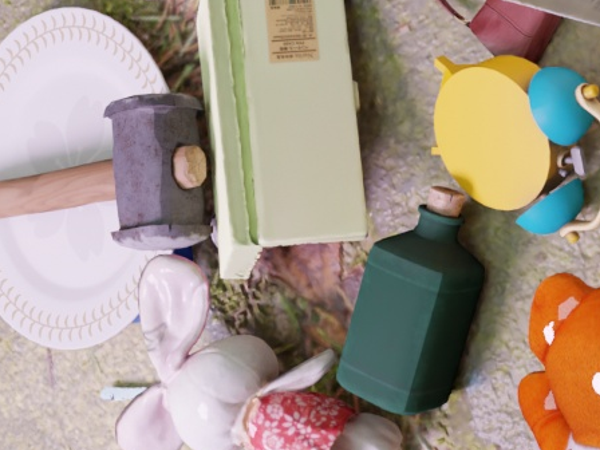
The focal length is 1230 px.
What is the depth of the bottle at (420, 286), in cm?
73.7
